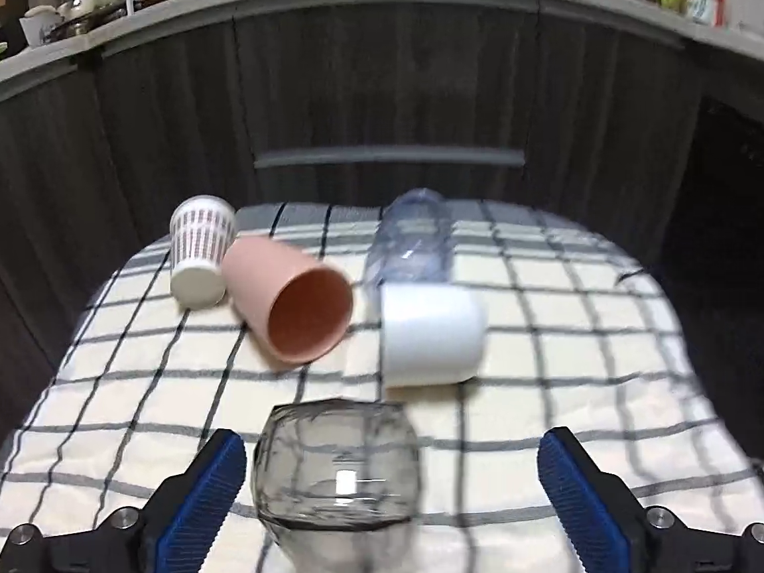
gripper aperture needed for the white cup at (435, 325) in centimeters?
Roughly 6.6 cm.
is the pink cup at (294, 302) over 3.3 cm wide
Yes.
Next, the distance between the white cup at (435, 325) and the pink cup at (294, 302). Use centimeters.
Roughly 12.8 cm.
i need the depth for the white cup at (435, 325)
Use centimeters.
Roughly 24.5 cm.
